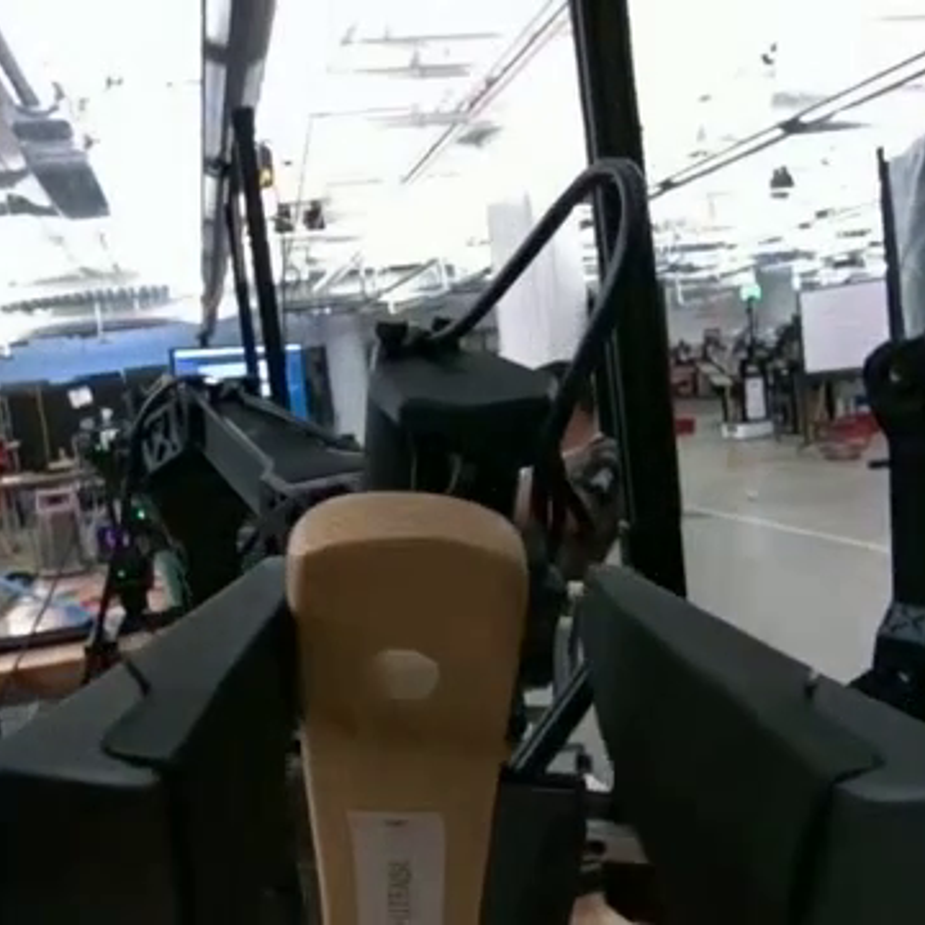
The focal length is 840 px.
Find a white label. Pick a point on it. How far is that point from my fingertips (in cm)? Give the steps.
Where the fingertips would meet: pixel (450, 615), depth ~ 11.0 cm
White label: pixel (399, 838), depth ~ 11.6 cm
Ahead = object depth - fingertip depth = 11.6 - 11.0 = 0.6 cm
Right of the fingertips ~ -0.6 cm
Down from the fingertips ~ 3.3 cm
Total distance = sqrt(ahead**2 + right**2 + down**2) = sqrt(0.6**2 + (-0.6)**2 + 3.3**2) = 3.4 cm
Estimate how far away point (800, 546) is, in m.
4.299
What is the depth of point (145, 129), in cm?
454.6
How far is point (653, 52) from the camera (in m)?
4.503
